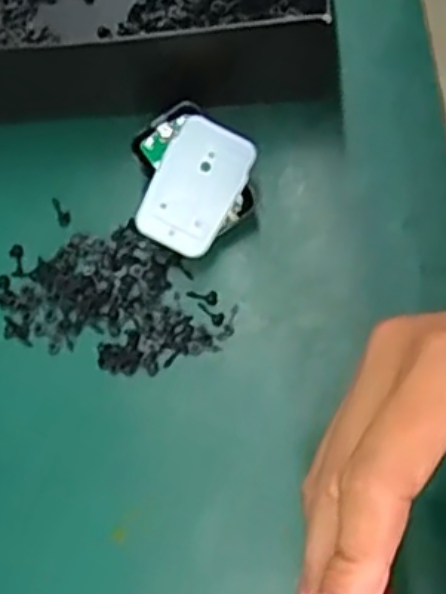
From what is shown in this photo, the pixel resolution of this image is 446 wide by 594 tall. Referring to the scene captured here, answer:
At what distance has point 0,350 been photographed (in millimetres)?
482

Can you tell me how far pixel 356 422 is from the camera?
27.3cm

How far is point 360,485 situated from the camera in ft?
0.805

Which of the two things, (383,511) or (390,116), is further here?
(390,116)

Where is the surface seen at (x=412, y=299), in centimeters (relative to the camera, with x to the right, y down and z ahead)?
(10.3, 0.1, 47.5)

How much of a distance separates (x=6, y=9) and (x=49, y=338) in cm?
20.7

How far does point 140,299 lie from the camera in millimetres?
480

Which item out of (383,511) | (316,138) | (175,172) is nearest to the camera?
(383,511)

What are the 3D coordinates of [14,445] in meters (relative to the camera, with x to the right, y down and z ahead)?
(-0.107, 0.075, 0.467)

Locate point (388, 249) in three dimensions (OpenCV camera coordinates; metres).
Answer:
(0.093, -0.027, 0.489)

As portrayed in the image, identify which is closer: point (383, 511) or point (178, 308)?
point (383, 511)

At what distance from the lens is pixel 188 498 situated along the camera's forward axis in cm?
45.8

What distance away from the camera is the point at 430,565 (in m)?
0.449

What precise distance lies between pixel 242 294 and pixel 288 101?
0.121 metres

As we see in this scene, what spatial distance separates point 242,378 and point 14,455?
0.123 meters

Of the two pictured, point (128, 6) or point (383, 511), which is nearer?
point (383, 511)

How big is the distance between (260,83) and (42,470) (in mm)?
244

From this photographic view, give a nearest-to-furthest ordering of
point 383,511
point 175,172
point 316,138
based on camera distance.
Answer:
1. point 383,511
2. point 175,172
3. point 316,138

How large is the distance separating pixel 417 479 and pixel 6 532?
0.267m

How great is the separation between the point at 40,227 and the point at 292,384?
0.543ft

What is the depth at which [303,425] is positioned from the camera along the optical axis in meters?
0.464

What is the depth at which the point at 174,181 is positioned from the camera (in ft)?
1.515

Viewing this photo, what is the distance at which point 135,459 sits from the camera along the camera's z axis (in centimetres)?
46.2
